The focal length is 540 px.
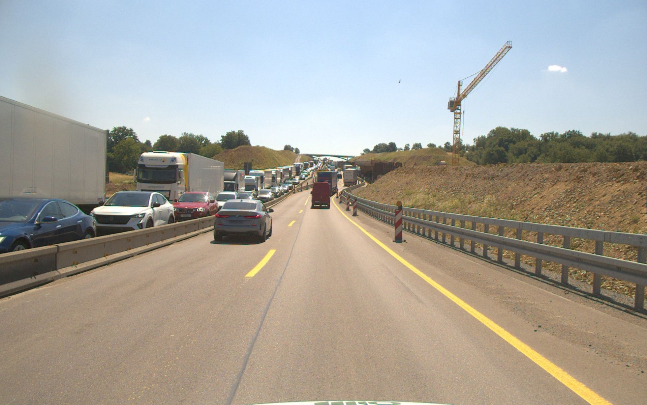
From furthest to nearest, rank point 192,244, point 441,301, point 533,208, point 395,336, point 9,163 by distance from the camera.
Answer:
1. point 533,208
2. point 192,244
3. point 9,163
4. point 441,301
5. point 395,336

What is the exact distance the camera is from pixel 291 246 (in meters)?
17.4

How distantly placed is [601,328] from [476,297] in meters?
2.34

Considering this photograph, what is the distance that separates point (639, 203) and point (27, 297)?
2086 cm

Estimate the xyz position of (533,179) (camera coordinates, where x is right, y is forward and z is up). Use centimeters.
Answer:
(1303, 3459, 118)

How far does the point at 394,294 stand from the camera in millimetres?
9012

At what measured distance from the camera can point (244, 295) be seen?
8.73 metres

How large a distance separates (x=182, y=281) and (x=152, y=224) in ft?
28.3

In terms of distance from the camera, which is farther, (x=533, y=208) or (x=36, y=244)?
(x=533, y=208)

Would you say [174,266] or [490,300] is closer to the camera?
[490,300]

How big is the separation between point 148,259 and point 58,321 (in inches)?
270

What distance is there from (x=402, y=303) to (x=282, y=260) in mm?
5841

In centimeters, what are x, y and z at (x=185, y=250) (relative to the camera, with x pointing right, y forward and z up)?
(-414, 1566, -140)

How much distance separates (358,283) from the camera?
401 inches

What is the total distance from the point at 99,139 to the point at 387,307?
17.0 meters

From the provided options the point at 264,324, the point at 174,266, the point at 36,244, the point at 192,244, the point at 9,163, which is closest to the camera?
the point at 264,324

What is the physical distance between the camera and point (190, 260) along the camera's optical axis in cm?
1331

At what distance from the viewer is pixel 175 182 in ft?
107

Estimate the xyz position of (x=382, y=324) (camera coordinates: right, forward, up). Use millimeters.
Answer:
(668, 6760, -1480)

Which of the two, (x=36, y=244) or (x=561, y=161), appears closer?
(x=36, y=244)

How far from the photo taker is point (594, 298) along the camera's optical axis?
371 inches

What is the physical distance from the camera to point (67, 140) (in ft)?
60.7

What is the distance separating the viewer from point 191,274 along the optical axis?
429 inches
